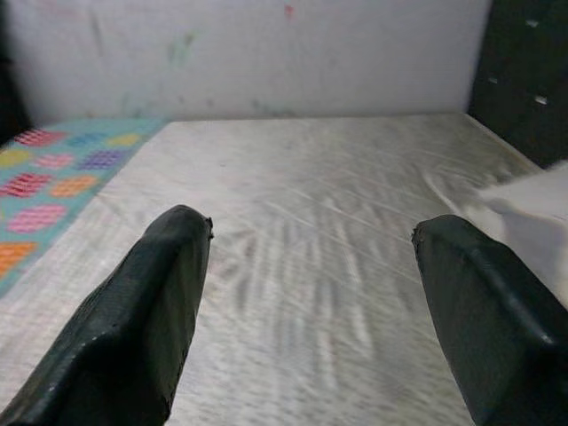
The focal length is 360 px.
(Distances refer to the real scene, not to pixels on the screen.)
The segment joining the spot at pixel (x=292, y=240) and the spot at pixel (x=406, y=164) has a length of 48.4 cm.
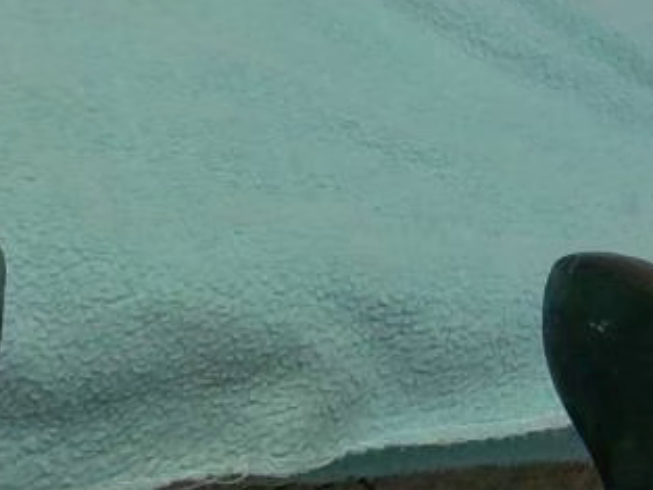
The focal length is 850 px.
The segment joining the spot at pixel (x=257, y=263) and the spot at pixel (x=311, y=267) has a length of 1.3 cm.
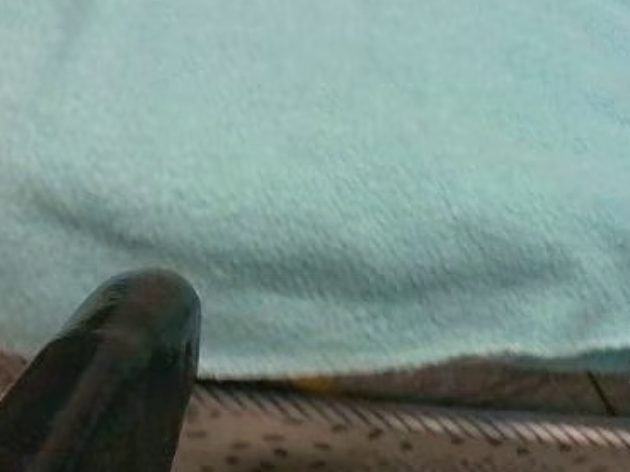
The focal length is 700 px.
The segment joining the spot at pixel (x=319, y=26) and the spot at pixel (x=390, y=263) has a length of 9.2 cm.
